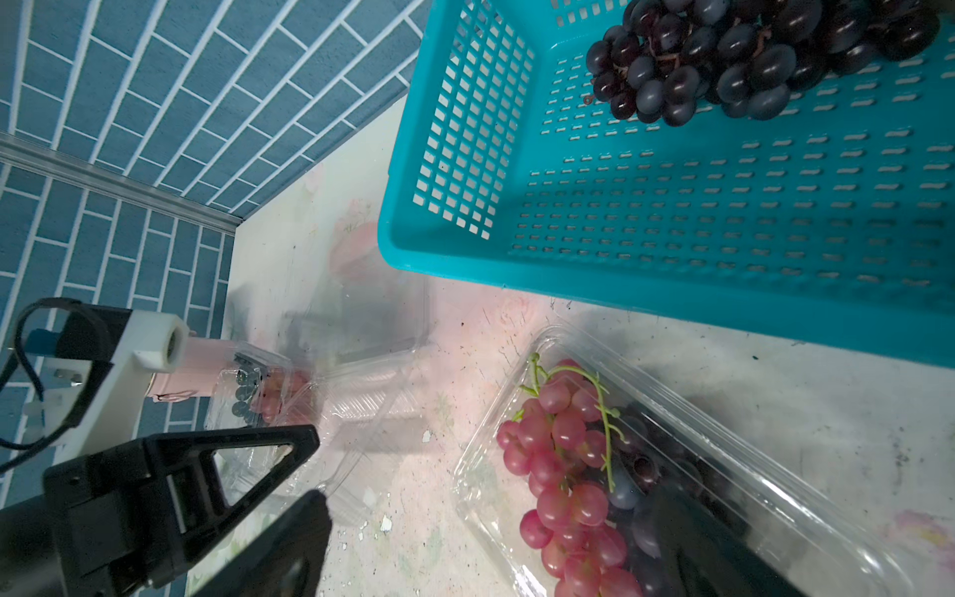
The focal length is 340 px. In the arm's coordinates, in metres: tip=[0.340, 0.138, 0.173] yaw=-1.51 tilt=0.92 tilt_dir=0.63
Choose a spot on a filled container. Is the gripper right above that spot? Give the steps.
Filled container: at (637, 468)
Going straight down, the gripper lands at: (591, 458)
Offset right in the image ≈ 0.020 m
Offset up in the image ≈ -0.003 m
Image right, in the arm's axes = (cos(yaw), sin(yaw)) = (cos(-1.51), sin(-1.51)) = (0.061, -0.998)
Image up, in the arm's axes = (-sin(yaw), cos(yaw)) = (0.998, 0.061)
Move = offset right × image right + offset up × image up = 0.020 × (0.061, -0.998) + (-0.003) × (0.998, 0.061) = (-0.002, -0.020) m
New position = tip + move = (0.340, 0.138) + (-0.002, -0.020) = (0.338, 0.118) m
Distance to move = √((-0.002)² + (-0.020)²) = 0.02010 m
Lined up (within 0.02 m)? 0.02010 ≥ 0.02, so no
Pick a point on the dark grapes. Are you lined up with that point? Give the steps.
Dark grapes: at (750, 61)
Going straight down, the gripper lands at: (591, 458)
Offset right in the image ≈ 0.098 m
Offset up in the image ≈ 0.197 m
Image right, in the arm's axes = (cos(yaw), sin(yaw)) = (cos(-1.51), sin(-1.51)) = (0.061, -0.998)
Image up, in the arm's axes = (-sin(yaw), cos(yaw)) = (0.998, 0.061)
Move = offset right × image right + offset up × image up = 0.098 × (0.061, -0.998) + 0.197 × (0.998, 0.061) = (0.203, -0.086) m
New position = tip + move = (0.340, 0.138) + (0.203, -0.086) = (0.543, 0.052) m
Distance to move = √(0.203² + (-0.086)²) = 0.220 m
Lined up (within 0.02 m)? 0.220 ≥ 0.02, so no
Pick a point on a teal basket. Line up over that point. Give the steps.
Teal basket: at (672, 233)
Going straight down, the gripper lands at: (591, 458)
Offset right in the image ≈ 0.047 m
Offset up in the image ≈ 0.131 m
Image right, in the arm's axes = (cos(yaw), sin(yaw)) = (cos(-1.51), sin(-1.51)) = (0.061, -0.998)
Image up, in the arm's axes = (-sin(yaw), cos(yaw)) = (0.998, 0.061)
Move = offset right × image right + offset up × image up = 0.047 × (0.061, -0.998) + 0.131 × (0.998, 0.061) = (0.134, -0.039) m
New position = tip + move = (0.340, 0.138) + (0.134, -0.039) = (0.474, 0.099) m
Distance to move = √(0.134² + (-0.039)²) = 0.140 m
Lined up before the move (within 0.02 m)? 0.140 ≥ 0.02, so no
